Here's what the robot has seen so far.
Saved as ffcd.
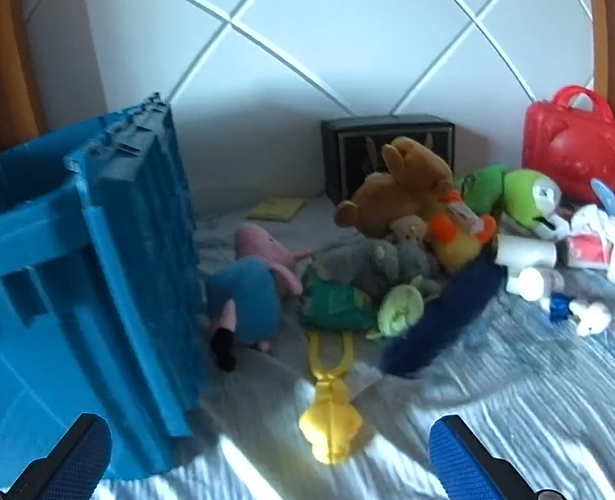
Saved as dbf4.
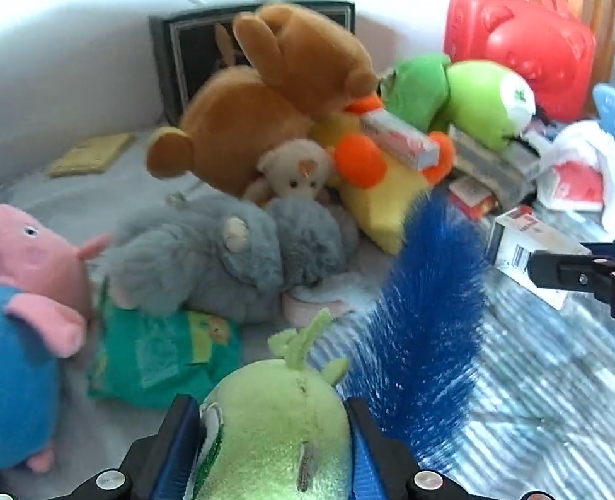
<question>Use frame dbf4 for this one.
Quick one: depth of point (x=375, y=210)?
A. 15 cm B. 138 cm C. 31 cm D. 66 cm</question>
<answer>C</answer>
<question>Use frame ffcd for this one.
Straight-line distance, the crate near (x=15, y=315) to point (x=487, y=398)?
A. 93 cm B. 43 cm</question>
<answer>B</answer>
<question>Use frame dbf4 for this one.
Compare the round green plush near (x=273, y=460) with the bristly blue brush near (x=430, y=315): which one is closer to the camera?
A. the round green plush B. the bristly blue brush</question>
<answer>A</answer>
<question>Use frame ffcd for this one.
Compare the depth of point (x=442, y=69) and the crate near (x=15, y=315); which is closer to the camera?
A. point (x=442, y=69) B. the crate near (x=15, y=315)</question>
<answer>B</answer>
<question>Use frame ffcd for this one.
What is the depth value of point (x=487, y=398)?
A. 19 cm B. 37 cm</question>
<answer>B</answer>
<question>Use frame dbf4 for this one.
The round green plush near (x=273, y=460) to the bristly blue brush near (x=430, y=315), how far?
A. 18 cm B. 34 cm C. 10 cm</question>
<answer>C</answer>
